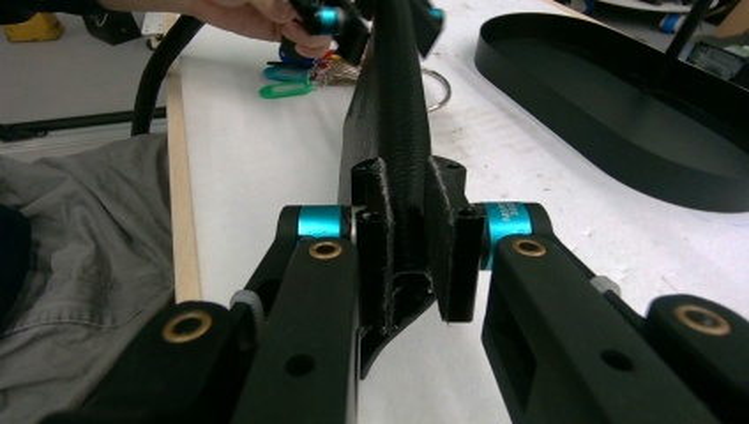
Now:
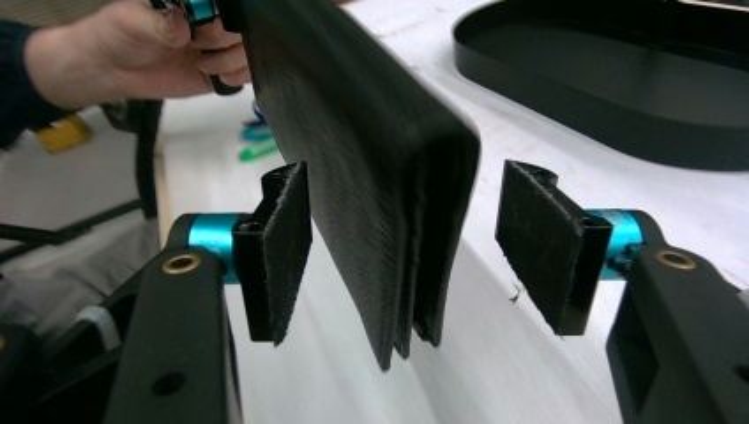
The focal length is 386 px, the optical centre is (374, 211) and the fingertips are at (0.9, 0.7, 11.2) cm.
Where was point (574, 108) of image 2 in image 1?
[574, 125]
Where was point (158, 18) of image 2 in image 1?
out of view
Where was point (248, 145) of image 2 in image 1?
[270, 84]
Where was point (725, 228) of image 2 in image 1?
[670, 248]
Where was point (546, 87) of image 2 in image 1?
[554, 101]
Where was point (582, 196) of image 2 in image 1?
[565, 199]
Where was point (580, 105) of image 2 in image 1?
[579, 123]
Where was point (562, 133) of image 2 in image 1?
[557, 143]
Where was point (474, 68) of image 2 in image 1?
[492, 68]
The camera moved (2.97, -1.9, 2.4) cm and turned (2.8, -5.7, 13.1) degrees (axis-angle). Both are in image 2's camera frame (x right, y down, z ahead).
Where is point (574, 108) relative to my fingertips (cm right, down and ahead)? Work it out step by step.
Match in image 1: (574, 125)
Lens distortion: small
With the camera's turn undone = (574, 125) rotated by (-2.8, 5.7, -13.1) degrees = (598, 91)
Disparity in x = 598 − 574 = 24 px
Pixels from centre = 598 − 374 = 224 px
Depth = (focal length × move right − pixels from centre × move ahead) / disparity = (386 × 2.97 − 224 × 2.4) / 24 = (1146.42 − 537.6) / 24 = 608.82 / 24 = 25.4 cm
Right of the camera ≈ 13.3 cm
Down from the camera ≈ -6.9 cm
Offset = (right, down, depth) − fingertips = (13.3, -6.9, 25.4) − (0.9, 0.7, 11.2) = (12.4, -7.6, 14.2) cm
Is that point where the fingertips would close? no
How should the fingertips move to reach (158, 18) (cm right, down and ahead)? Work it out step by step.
Match in image 1: out of view, so can't triangulate
Depth ≈ 26.4 cm
Right of the camera ≈ -15.0 cm
Down from the camera ≈ -13.4 cm
Offset = (right, down, depth) − fingertips = (-15.0, -13.4, 26.4) − (0.9, 0.7, 11.2) = (-15.9, -14.1, 15.2) cm
Is that point where the fingertips would close? no
